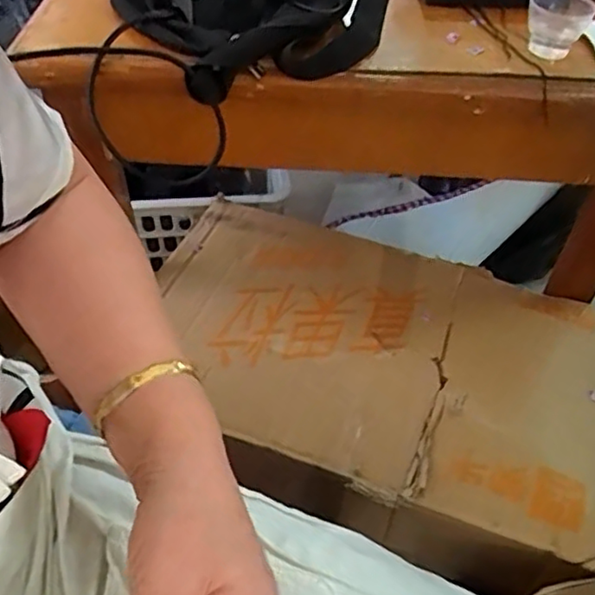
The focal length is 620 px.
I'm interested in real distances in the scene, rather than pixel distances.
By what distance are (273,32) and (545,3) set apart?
0.236 meters

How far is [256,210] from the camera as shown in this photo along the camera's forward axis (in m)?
0.824

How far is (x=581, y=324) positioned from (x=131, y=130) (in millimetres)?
521

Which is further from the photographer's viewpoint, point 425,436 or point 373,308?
point 373,308

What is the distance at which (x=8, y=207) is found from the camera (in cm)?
31.6

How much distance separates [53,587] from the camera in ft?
1.252

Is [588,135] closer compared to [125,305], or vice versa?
[125,305]

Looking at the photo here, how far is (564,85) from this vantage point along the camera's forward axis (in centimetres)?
51.5

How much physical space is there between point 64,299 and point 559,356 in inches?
20.72

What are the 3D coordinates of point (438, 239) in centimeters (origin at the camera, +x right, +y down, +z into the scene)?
(25.4, -10.5, 110.2)

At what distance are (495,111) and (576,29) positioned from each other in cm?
10.2

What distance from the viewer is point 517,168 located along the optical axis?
593 mm

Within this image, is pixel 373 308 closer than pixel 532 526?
No

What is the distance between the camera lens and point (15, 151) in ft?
0.999

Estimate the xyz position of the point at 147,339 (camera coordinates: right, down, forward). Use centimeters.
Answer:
(-7.9, 2.2, 33.6)

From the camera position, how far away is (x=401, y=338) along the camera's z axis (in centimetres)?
66.6

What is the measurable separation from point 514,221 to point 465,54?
1.700 feet

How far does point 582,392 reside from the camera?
2.114 feet

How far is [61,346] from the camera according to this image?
335 millimetres

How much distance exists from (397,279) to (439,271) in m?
0.057

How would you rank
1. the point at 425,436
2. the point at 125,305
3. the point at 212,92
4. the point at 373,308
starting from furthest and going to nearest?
the point at 373,308, the point at 425,436, the point at 212,92, the point at 125,305

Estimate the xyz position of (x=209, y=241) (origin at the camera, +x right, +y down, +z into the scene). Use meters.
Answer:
(-0.110, -0.071, 0.792)

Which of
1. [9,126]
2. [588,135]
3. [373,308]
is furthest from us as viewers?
[373,308]
